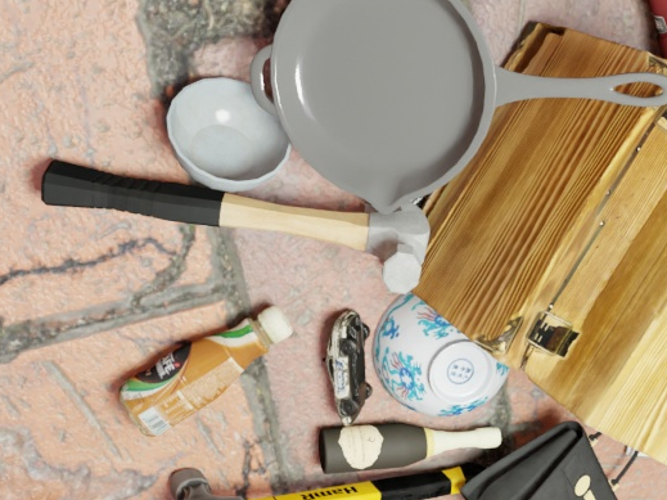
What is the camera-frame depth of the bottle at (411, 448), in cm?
118.7
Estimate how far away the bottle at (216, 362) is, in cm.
109.2
